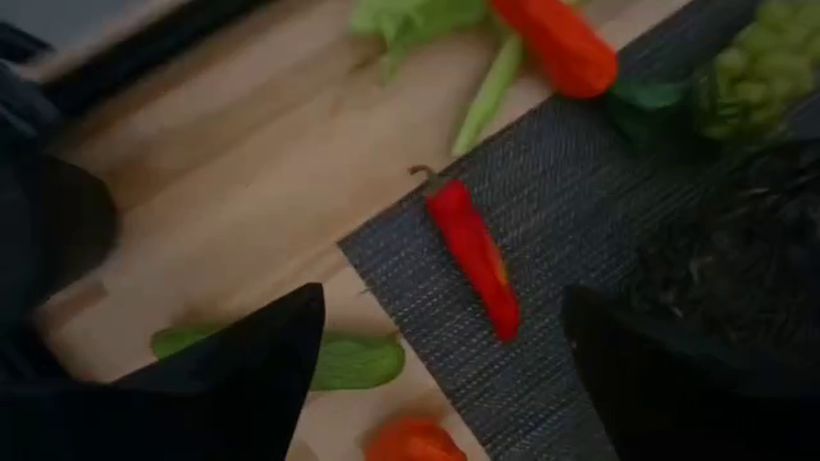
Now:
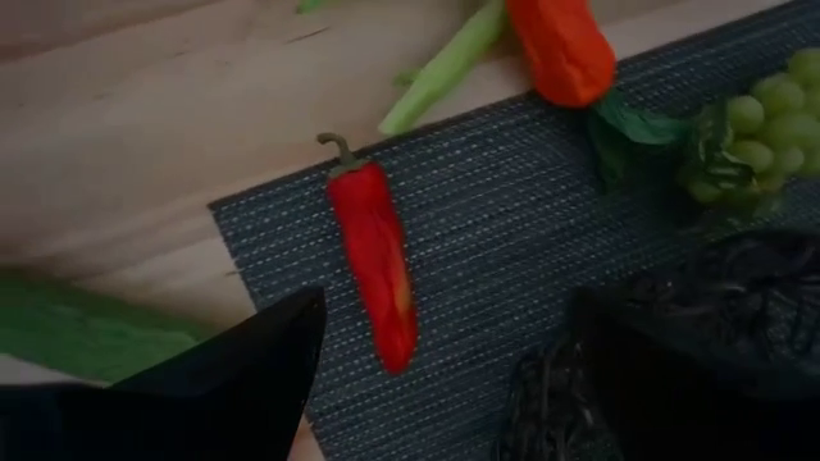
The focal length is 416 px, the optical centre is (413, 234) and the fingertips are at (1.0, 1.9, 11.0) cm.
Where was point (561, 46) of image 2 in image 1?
[570, 54]
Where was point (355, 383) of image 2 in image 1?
[478, 358]
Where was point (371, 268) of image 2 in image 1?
[474, 259]
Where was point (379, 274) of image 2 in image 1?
[481, 262]
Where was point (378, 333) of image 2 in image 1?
[490, 309]
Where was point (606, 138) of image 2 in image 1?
[625, 113]
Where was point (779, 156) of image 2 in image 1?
[773, 88]
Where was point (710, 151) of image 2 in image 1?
[713, 99]
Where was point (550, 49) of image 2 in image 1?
[563, 58]
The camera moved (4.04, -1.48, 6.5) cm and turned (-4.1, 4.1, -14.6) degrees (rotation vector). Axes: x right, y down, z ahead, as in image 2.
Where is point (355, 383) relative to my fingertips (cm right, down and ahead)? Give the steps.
Same point in image 1: (478, 358)
Lens distortion: small
Without the rotation = (478, 358) rotated by (4.1, -4.1, 14.6) degrees = (418, 334)
Shift in x = 418 - 355 = 63 px
Pixels from centre = 418 - 413 = 5 px
Depth = (focal length * move right - pixels from centre * move ahead) / shift = (416 * 4.04 - 5 * 6.5) / 63 = (1680.64 - 32.5) / 63 = 1648.14 / 63 = 26.2 cm
Right of the camera = (x - centre x) * depth / focal length = (355 - 413) * 26.2 / 416 = -3.7 cm
Down from the camera = (y - centre y) * depth / focal length = (383 - 234) * 26.2 / 416 = 9.4 cm
Offset = (right, down, depth) - fingertips = (-3.7, 9.4, 26.2) - (1.0, 1.9, 11.0) = (-4.7, 7.5, 15.2) cm
Would closing now pinch that exact spot? no
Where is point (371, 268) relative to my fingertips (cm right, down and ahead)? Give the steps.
Same point in image 1: (474, 259)
Lens distortion: small
Without the rotation = (474, 259) rotated by (4.1, -4.1, 14.6) degrees = (440, 240)
Shift in x = 440 - 371 = 69 px
Pixels from centre = 440 - 413 = 27 px
Depth = (focal length * move right - pixels from centre * move ahead) / shift = (416 * 4.04 - 27 * 6.5) / 69 = (1680.64 - 175.5) / 69 = 1505.14 / 69 = 21.8 cm
Right of the camera = (x - centre x) * depth / focal length = (371 - 413) * 21.8 / 416 = -2.2 cm
Down from the camera = (y - centre y) * depth / focal length = (268 - 234) * 21.8 / 416 = 1.8 cm
Offset = (right, down, depth) - fingertips = (-2.2, 1.8, 21.8) - (1.0, 1.9, 11.0) = (-3.2, -0.1, 10.8) cm
Would closing now pinch that exact spot? no
